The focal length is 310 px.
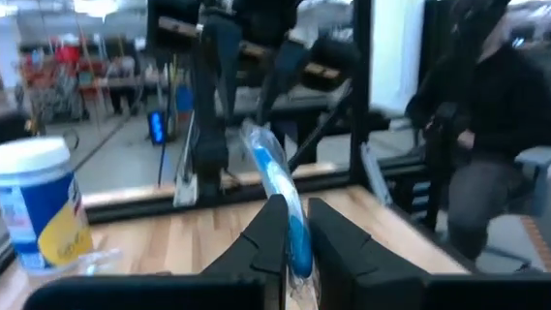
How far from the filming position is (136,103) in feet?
14.455

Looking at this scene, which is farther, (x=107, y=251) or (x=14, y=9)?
(x=14, y=9)

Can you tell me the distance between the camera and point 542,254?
5.753ft

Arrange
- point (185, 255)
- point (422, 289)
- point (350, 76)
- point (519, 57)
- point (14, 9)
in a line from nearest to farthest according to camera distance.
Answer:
1. point (422, 289)
2. point (350, 76)
3. point (185, 255)
4. point (519, 57)
5. point (14, 9)

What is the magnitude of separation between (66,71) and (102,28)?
2.486 ft

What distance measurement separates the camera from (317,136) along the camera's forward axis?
0.713 metres

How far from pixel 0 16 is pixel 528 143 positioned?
17.556 ft

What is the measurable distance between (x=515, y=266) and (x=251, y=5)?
201.2cm

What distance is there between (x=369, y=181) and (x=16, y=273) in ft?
2.354

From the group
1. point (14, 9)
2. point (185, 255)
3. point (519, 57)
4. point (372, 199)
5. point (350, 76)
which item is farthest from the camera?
point (14, 9)

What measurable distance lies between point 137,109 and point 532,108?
4386mm

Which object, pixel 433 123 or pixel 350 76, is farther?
pixel 433 123

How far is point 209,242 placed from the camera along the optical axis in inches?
22.92

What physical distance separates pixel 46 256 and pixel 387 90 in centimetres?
401.8

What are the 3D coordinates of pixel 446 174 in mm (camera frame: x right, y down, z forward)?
(456, 53, 843)

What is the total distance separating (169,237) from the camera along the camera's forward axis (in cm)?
60.2

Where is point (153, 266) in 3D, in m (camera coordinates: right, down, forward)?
(-0.206, 0.189, 0.521)

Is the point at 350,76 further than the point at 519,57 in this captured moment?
No

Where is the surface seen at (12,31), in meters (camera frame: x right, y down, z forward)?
(-3.354, -1.572, 3.855)

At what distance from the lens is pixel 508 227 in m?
1.989

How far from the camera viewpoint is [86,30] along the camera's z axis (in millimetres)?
4076

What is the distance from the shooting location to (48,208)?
47.6 centimetres

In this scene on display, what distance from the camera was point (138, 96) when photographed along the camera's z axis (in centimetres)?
438.5
